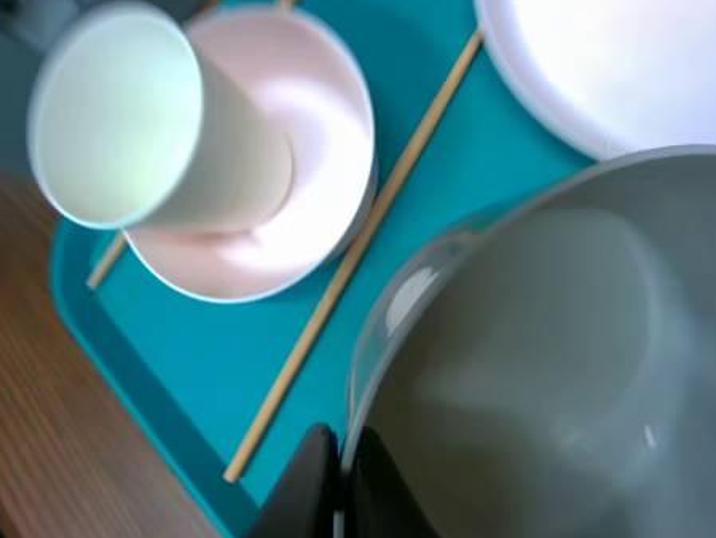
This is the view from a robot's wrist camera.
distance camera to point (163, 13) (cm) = 26.0
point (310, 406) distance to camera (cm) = 23.2
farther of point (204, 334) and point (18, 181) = point (18, 181)
